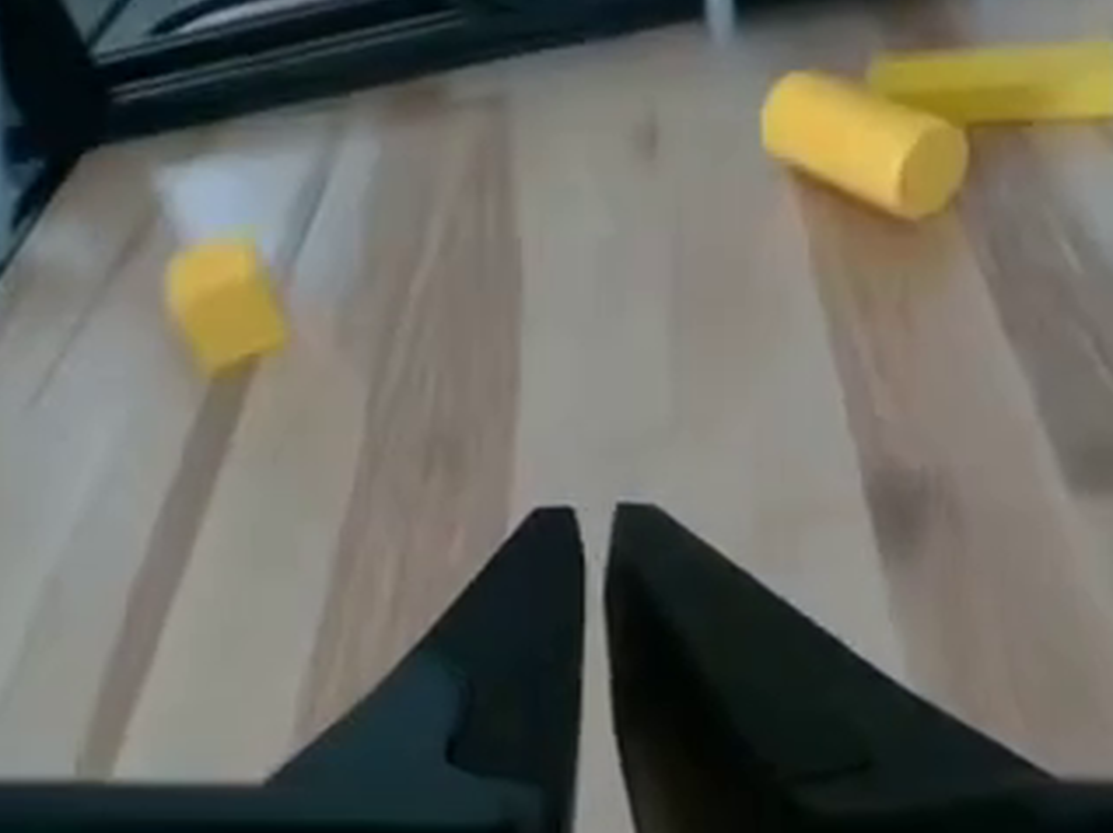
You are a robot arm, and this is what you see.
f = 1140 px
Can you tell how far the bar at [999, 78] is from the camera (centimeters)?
36.4 cm.
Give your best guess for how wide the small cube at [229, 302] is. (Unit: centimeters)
3.6 cm.
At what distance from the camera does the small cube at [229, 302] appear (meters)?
0.374 m.
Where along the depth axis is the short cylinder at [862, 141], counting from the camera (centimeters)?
34.5 cm.
